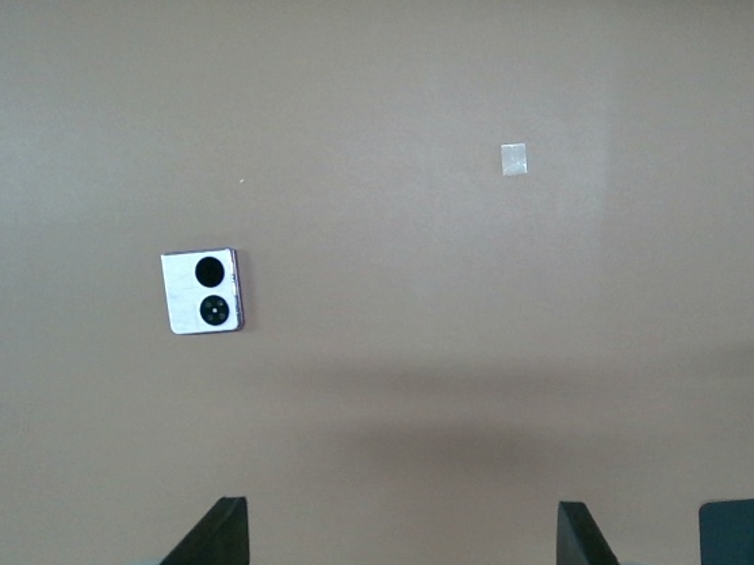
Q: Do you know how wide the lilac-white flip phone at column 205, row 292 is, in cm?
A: ~7.9 centimetres
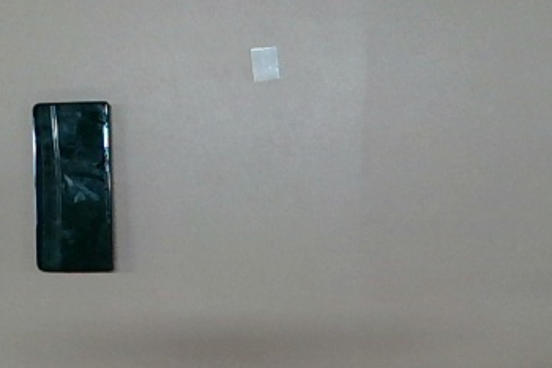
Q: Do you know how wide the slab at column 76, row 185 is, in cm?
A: ~7.1 centimetres
